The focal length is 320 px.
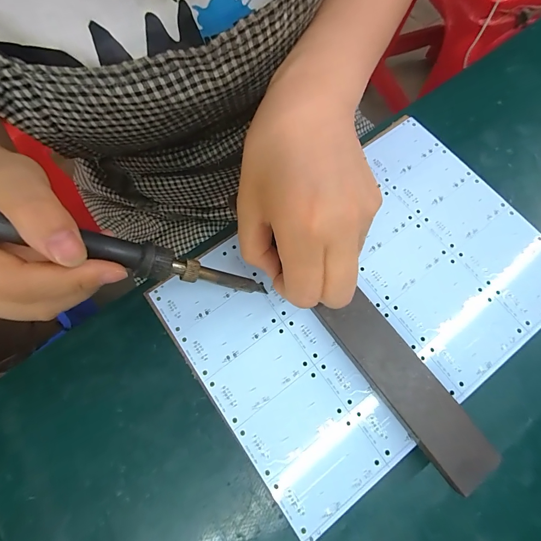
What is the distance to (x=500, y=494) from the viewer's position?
20.0 cm

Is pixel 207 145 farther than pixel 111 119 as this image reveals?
Yes

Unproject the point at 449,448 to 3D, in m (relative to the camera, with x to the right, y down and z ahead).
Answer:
(0.093, 0.091, 0.173)

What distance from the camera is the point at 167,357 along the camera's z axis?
8.77 inches

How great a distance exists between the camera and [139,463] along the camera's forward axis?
0.204 meters

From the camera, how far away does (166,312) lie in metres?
0.208

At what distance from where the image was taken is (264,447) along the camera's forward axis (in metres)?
0.189

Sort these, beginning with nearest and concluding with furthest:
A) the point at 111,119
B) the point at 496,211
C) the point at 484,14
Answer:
the point at 111,119 → the point at 496,211 → the point at 484,14

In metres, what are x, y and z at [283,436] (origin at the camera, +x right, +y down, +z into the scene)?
(0.007, 0.095, 0.191)

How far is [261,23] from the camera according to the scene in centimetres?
15.2

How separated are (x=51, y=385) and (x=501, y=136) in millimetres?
396

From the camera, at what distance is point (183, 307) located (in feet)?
0.688

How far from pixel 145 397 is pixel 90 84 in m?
0.188

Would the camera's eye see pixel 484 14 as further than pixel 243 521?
Yes

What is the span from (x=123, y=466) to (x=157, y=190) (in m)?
0.247

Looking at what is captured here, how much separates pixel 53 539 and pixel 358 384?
0.649ft

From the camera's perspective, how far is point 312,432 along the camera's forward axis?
7.52 inches

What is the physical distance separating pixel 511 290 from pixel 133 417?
10.17 inches

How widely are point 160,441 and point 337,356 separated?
0.122 m

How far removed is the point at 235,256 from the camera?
0.716ft

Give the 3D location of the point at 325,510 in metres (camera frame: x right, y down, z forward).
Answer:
(0.030, 0.128, 0.181)

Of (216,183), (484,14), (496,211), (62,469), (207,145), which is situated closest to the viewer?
(62,469)

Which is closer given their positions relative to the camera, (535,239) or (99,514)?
(99,514)
